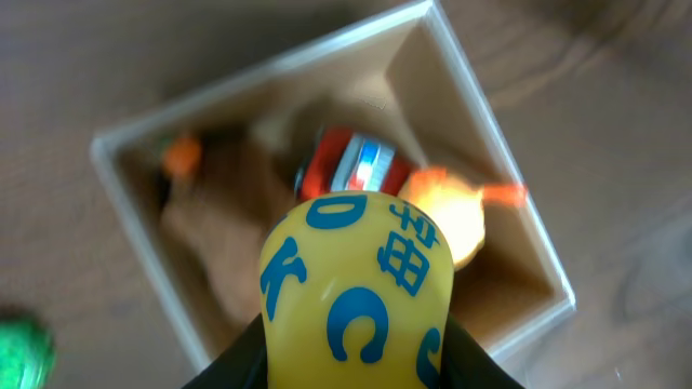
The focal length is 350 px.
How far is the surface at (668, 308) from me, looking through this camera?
12.7 in.

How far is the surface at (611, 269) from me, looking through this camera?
12.4 in.

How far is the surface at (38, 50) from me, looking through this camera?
9.7 in.

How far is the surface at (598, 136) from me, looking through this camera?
12.5 in.

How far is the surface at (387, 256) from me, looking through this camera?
2.8 in.

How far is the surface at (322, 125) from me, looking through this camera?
10.8 in.

